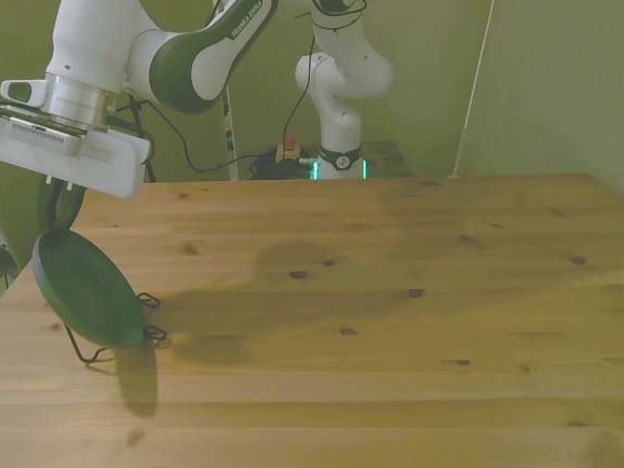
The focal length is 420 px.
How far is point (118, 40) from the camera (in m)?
0.505
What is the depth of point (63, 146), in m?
0.531
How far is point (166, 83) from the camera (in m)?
0.508
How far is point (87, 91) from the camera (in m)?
0.500
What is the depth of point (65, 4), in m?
0.483
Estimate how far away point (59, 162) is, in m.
0.534
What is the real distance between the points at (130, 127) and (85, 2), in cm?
14.5
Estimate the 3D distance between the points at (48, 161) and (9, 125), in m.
0.066
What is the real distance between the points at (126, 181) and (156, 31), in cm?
20.0
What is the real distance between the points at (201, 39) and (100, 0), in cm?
11.7
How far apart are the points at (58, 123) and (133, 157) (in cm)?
10.0
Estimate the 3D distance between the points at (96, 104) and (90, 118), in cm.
1.9
